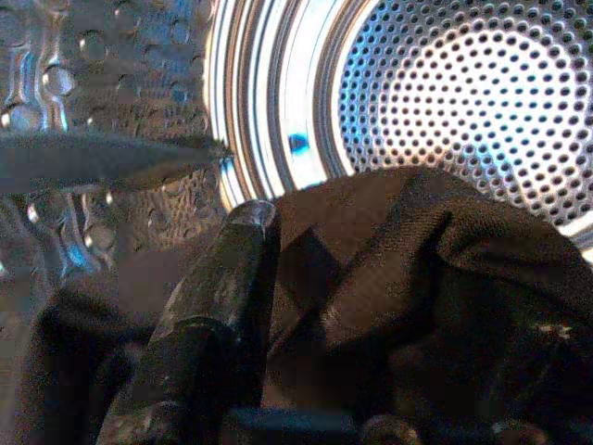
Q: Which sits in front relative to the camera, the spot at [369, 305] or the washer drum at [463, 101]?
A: The spot at [369, 305].
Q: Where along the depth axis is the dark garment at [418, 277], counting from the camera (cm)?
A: 8.6 cm.
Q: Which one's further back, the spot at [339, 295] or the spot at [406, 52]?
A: The spot at [406, 52].
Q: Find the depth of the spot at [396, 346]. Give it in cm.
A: 9.4 cm.
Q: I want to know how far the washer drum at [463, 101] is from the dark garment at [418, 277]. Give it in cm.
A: 39.3 cm.
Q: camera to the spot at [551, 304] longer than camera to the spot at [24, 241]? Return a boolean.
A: False
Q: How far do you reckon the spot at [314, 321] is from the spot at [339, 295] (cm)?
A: 0.9 cm.
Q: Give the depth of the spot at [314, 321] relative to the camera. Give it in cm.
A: 8.7 cm.
